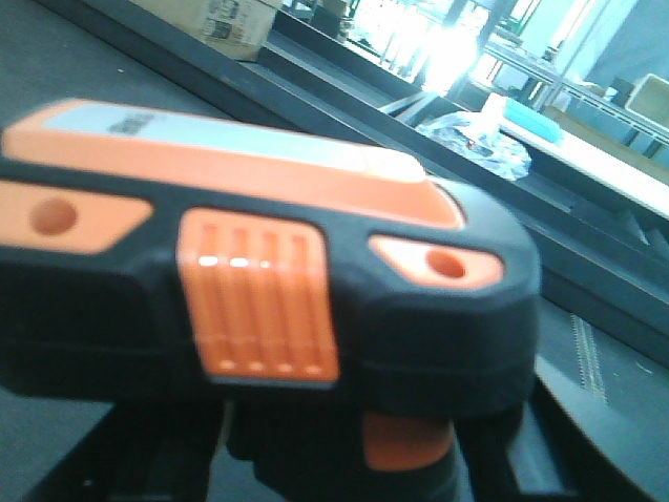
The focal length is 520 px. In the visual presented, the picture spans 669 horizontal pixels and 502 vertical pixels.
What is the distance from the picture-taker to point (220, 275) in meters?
0.06

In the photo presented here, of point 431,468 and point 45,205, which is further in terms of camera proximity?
point 431,468

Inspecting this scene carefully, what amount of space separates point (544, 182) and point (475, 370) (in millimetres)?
1693

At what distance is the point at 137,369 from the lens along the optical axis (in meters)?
0.07

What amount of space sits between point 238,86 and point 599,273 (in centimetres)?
56.9

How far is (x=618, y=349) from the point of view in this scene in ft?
2.31

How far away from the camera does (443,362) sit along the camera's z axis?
2.70 inches

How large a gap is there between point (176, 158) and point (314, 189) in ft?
0.07

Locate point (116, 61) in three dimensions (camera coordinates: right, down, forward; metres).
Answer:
(-0.327, -0.285, 0.776)

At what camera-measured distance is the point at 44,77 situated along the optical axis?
0.65 m

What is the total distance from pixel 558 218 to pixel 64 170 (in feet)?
3.15

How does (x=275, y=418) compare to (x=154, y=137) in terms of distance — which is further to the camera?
(x=275, y=418)

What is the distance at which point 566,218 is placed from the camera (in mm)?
927

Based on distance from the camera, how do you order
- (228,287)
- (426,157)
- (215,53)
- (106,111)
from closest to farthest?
(228,287)
(106,111)
(215,53)
(426,157)

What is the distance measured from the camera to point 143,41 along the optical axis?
0.79 metres

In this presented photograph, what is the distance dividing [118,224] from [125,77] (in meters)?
0.78

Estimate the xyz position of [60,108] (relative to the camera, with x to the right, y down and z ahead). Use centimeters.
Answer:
(-4.5, -2.4, 8.6)

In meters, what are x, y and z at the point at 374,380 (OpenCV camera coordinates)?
(0.005, 0.017, 0.070)

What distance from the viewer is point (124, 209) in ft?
0.22

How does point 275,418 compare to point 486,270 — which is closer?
point 486,270

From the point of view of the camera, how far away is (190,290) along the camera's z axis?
0.211 ft

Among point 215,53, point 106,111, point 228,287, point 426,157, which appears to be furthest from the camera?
point 426,157

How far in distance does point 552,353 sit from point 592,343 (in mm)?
95
